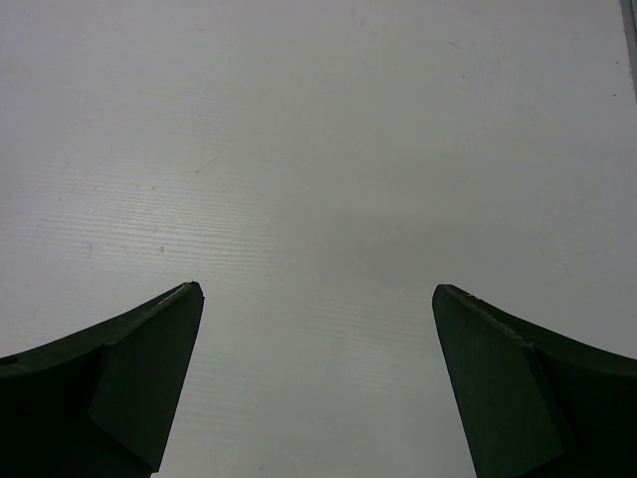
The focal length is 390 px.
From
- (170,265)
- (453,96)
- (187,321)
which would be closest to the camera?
(187,321)

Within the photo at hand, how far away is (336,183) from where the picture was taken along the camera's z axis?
31.4 centimetres

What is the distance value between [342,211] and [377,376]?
0.124 meters

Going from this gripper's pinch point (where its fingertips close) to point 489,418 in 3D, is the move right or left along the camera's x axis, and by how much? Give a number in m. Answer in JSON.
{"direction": "right", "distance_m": 0.045}

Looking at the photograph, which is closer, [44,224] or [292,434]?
[292,434]

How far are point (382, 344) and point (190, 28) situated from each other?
31.7cm

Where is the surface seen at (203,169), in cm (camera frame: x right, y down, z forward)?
(-8.8, -5.3, 31.1)

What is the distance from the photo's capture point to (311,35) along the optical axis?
35.7 cm

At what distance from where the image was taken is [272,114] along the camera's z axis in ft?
1.082

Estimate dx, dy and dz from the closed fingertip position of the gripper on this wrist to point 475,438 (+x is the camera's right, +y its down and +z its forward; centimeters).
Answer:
(4.5, 3.6, -4.0)

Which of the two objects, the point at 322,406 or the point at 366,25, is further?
the point at 366,25

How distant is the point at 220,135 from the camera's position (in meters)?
0.320

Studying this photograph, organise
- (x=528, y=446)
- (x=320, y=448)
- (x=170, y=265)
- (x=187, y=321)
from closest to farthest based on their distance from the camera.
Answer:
(x=528, y=446) → (x=187, y=321) → (x=320, y=448) → (x=170, y=265)

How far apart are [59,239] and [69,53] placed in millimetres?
169

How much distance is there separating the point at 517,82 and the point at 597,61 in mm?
89

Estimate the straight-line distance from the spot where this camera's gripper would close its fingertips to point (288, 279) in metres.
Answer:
0.142

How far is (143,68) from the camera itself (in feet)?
1.098

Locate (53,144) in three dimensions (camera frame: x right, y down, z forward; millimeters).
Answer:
(-208, -73, 308)

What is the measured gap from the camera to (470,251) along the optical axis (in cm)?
30.4

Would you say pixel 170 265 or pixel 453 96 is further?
pixel 453 96

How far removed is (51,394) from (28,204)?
0.287 m

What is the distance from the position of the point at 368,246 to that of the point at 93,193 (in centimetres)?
21.5

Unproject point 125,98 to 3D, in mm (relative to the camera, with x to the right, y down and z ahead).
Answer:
(-158, -116, 325)

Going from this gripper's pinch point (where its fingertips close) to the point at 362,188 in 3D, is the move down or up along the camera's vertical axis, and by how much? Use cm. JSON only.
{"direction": "up", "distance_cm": 6.0}

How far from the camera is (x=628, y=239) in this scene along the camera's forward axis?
31.6cm

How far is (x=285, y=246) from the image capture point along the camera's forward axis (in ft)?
0.972

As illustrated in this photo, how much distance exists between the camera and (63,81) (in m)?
0.326
